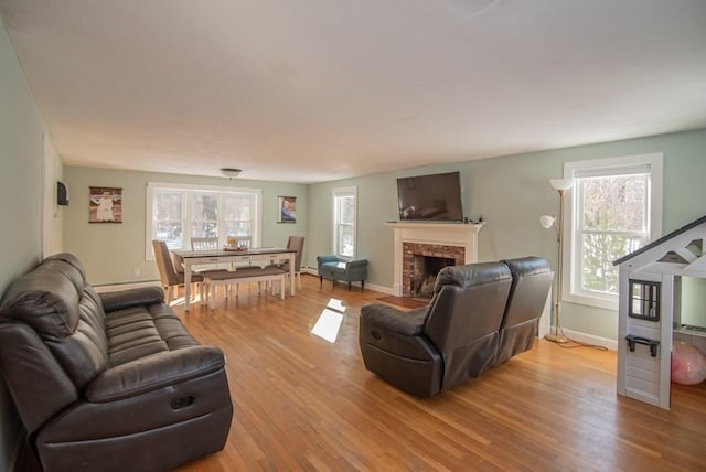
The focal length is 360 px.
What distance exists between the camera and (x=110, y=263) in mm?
6562

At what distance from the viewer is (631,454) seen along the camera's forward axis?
2082 millimetres

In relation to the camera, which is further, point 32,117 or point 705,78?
point 32,117

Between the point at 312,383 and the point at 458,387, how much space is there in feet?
3.95

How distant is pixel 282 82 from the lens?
236cm

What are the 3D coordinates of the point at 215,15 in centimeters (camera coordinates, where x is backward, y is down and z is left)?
(-159, -99, 62)

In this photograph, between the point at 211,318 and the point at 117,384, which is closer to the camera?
the point at 117,384

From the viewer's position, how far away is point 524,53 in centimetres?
190

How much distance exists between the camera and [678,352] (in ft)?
9.86

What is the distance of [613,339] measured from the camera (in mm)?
3863

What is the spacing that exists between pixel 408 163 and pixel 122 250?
216 inches

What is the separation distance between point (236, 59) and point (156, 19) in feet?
1.54

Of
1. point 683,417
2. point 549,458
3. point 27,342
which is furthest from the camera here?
point 683,417

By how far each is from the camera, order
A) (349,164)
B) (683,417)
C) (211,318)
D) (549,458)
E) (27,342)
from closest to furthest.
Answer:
(27,342) < (549,458) < (683,417) < (211,318) < (349,164)

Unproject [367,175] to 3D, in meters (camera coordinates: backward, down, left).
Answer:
(-6.99, -1.18, -0.29)

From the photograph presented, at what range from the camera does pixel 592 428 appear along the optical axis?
2354 mm

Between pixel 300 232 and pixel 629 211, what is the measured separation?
6627 mm

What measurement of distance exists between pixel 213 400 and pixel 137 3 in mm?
1929

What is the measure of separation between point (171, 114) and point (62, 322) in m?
2.09

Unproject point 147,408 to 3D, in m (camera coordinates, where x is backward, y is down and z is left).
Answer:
(-1.74, 0.84, 1.01)

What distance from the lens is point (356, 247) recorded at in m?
7.28

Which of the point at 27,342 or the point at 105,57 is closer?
the point at 27,342

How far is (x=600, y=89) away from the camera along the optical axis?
2395mm
